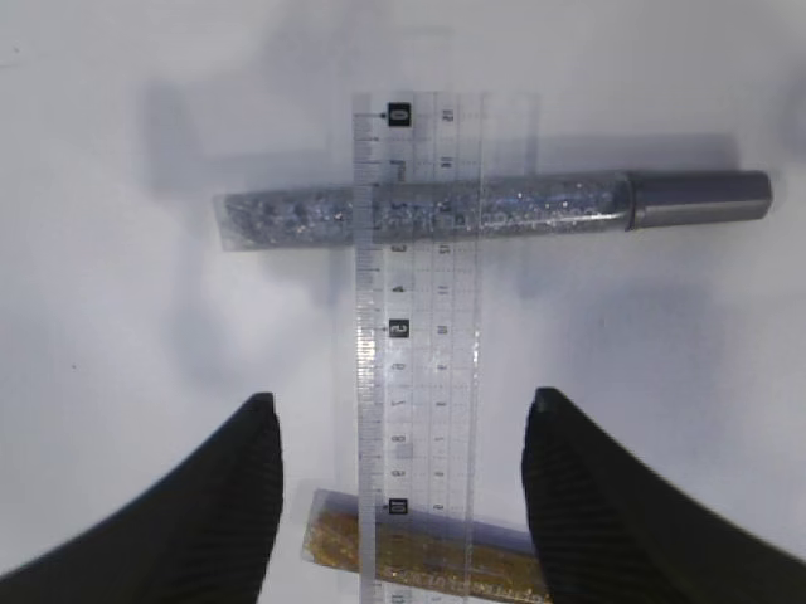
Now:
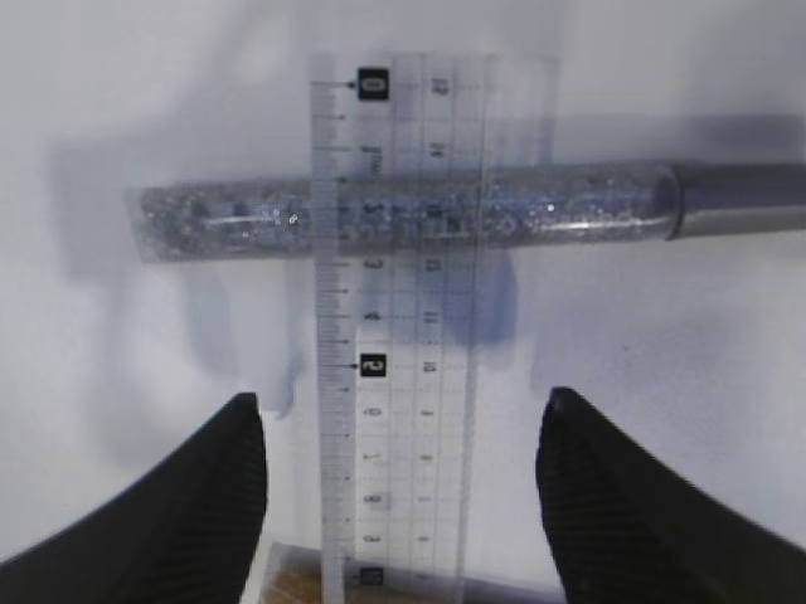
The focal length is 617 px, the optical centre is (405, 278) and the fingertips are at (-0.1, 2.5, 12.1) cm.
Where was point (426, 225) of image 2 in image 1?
[438, 219]
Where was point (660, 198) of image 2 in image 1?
[618, 197]
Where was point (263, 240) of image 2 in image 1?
[316, 232]
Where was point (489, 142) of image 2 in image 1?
[485, 156]
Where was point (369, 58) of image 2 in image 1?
[396, 96]
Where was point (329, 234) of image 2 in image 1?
[365, 226]
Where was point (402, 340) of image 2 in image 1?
[421, 308]
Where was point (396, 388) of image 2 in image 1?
[417, 346]
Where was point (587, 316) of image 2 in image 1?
[568, 291]
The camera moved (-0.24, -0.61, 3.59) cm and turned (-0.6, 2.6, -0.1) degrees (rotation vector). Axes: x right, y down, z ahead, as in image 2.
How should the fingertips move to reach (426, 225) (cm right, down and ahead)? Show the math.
In image 1: (438, 219)
Lens distortion: small
With the camera's turn undone = (438, 219) rotated by (0.6, -2.6, 0.1) degrees = (410, 213)
Parallax in x = 410 − 426 = -16 px
Pixels from centre = 410 − 405 = 5 px
Depth = (focal length × move right − pixels from centre × move ahead) / parallax = (617 × (-0.24) − 5 × 3.59) / (-16) = (-148.08 − 17.95) / (-16) = -166.03 / (-16) = 10.4 cm
Right of the camera = (x − centre x) × depth / focal length = (426 − 405) × 10.4 / 617 = 0.4 cm
Down from the camera = (y − centre y) × depth / focal length = (225 − 278) × 10.4 / 617 = -0.9 cm
From the fingertips = (right, down, depth) − fingertips = (0.4, -0.9, 10.4) − (-0.1, 2.5, 12.1) = (0.5, -3.4, -1.7) cm
Between the fingers? no
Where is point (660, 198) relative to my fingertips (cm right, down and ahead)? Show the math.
In image 1: (618, 197)
Lens distortion: small
With the camera's turn undone = (618, 197) rotated by (0.6, -2.6, 0.1) degrees = (588, 192)
Parallax in x = 588 − 660 = -72 px
Pixels from centre = 588 − 405 = 183 px
Depth = (focal length × move right − pixels from centre × move ahead) / parallax = (617 × (-0.24) − 183 × 3.59) / (-72) = (-148.08 − 656.97) / (-72) = -805.05 / (-72) = 11.2 cm
Right of the camera = (x − centre x) × depth / focal length = (660 − 405) × 11.2 / 617 = 4.6 cm
Down from the camera = (y − centre y) × depth / focal length = (198 − 278) × 11.2 / 617 = -1.5 cm
From the fingertips = (right, down, depth) − fingertips = (4.6, -1.5, 11.2) − (-0.1, 2.5, 12.1) = (4.7, -4.0, -0.9) cm
Between the fingers? no
